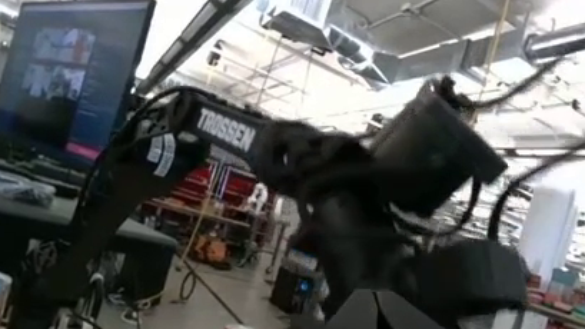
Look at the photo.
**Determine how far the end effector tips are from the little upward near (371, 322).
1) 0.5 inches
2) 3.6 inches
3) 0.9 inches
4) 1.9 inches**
3)

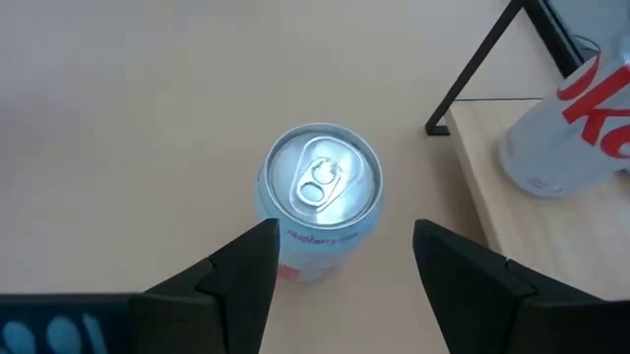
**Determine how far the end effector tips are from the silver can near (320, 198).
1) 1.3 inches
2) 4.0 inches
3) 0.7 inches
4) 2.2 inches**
1)

